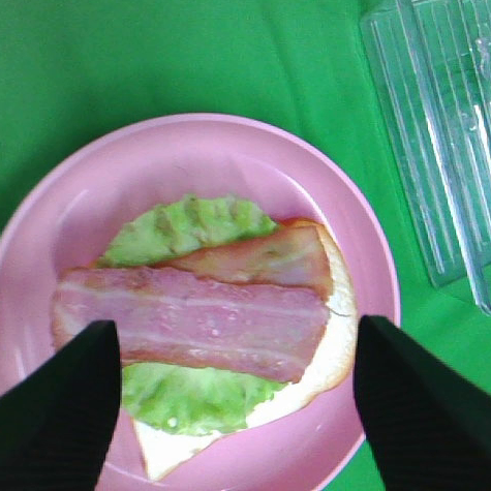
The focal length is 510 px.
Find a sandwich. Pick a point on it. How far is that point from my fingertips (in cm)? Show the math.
Where the fingertips would meet: pixel (235, 354), depth ≈ 12.1 cm
Sandwich: pixel (229, 300), depth ≈ 24.4 cm
Ahead = object depth − fingertip depth = 24.4 − 12.1 = 12.3 cm
Right of the fingertips ≈ -0.3 cm
Down from the fingertips ≈ 0.7 cm
Total distance = √(ahead² + right² + down²) = √(12.3² + (-0.3)² + 0.7²) = 12.3 cm
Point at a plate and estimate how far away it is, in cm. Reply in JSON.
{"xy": [149, 162], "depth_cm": 24.9}
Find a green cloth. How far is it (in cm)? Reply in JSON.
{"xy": [18, 80], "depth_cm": 23.9}
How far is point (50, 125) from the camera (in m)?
0.24
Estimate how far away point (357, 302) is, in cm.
28.6
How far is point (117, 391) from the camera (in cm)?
11.6
